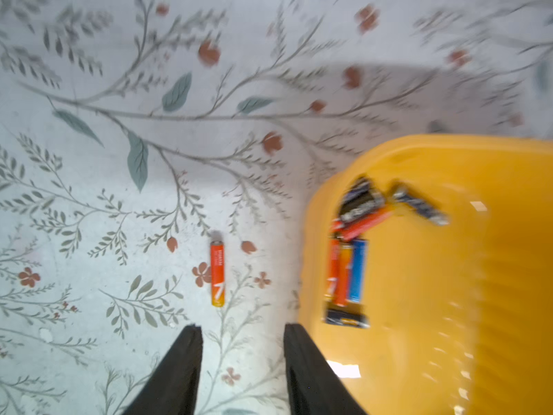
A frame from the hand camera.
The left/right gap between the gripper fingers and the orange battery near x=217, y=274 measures 2.4 cm to the left.
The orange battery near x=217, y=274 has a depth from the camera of 16.6 cm.
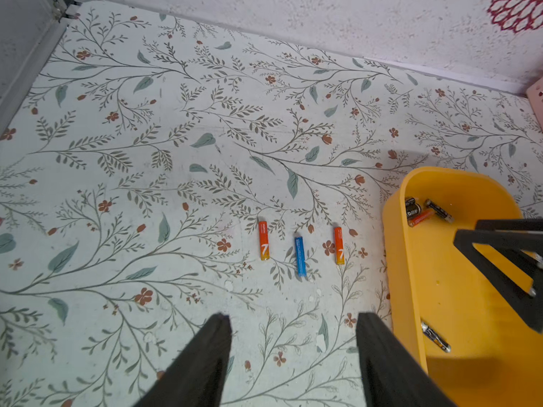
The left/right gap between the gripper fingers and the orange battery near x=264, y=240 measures 4.2 cm to the left.
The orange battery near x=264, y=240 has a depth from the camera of 28.0 cm.
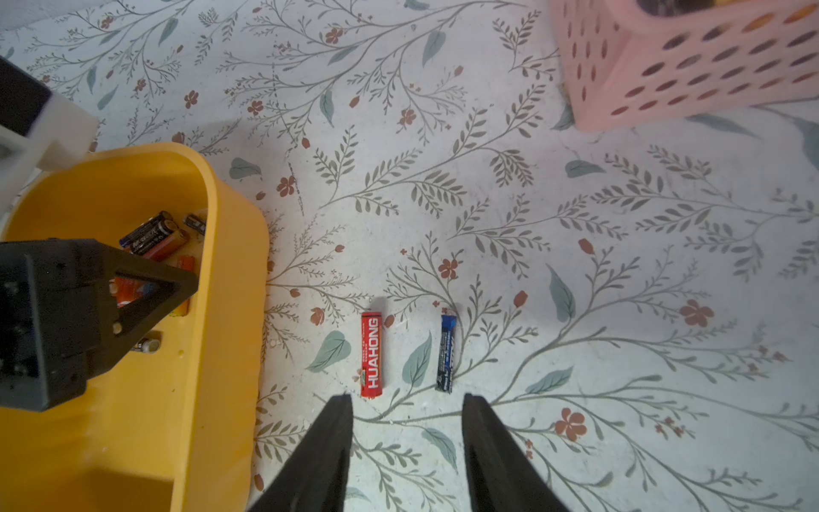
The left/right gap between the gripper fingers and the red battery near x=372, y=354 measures 2.2 cm to the left.
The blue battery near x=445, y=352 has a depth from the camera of 17.2 cm.
